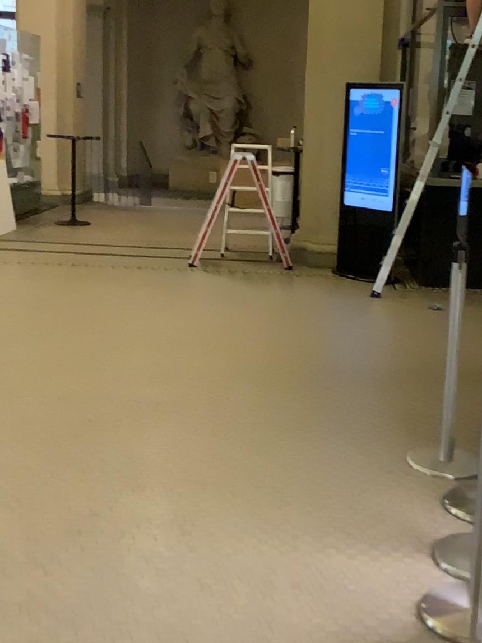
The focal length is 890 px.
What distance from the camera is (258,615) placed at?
2.75m

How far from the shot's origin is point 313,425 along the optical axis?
4.34m

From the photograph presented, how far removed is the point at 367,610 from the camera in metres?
2.78

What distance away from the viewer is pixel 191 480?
3682 millimetres

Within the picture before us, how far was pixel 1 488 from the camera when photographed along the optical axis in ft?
11.8

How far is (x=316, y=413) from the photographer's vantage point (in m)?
4.52

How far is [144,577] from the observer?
9.67 ft

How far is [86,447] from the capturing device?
4.01 metres
